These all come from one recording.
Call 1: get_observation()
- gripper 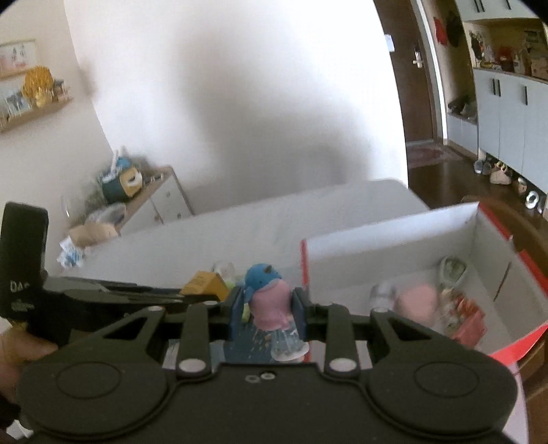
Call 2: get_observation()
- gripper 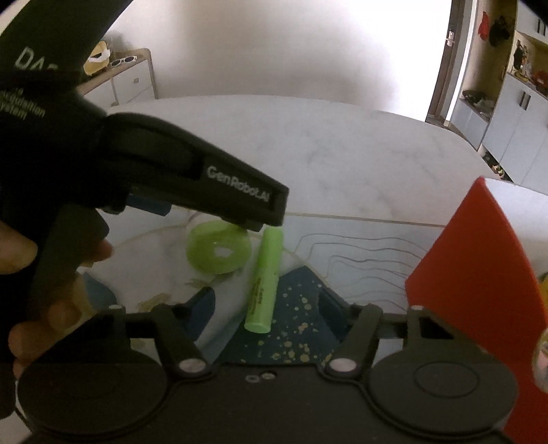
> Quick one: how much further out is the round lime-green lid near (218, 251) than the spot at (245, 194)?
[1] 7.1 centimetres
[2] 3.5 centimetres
[1]
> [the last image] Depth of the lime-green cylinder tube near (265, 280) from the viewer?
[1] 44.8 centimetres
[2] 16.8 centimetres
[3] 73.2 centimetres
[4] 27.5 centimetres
[2]
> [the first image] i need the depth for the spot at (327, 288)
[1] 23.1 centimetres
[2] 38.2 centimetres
[2]
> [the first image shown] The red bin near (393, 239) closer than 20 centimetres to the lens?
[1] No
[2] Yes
[1]
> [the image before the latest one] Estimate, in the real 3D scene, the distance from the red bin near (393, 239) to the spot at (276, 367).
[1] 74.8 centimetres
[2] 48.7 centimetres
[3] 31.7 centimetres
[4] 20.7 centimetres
[3]
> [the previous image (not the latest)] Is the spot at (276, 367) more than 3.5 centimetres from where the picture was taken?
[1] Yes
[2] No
[1]
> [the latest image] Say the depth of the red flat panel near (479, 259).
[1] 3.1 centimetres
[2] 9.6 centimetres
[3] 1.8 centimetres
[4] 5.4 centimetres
[2]
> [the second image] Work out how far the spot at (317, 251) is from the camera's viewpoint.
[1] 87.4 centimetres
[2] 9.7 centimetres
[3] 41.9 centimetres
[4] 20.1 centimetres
[4]
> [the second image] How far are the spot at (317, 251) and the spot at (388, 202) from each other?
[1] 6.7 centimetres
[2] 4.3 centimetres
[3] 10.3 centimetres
[3]
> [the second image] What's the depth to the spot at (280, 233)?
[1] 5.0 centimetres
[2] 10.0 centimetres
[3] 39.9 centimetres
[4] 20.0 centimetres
[4]
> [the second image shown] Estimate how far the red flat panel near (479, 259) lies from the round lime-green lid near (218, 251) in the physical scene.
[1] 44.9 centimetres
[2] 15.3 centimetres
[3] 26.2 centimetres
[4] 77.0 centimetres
[2]
